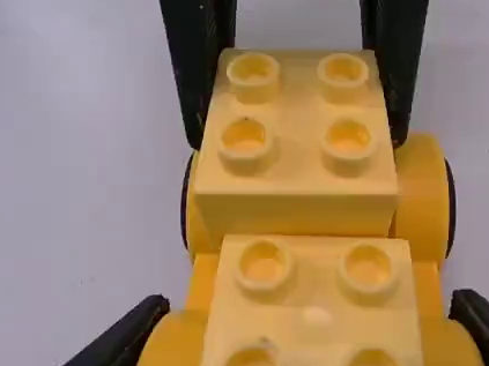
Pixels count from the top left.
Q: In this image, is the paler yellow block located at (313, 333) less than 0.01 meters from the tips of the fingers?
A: no
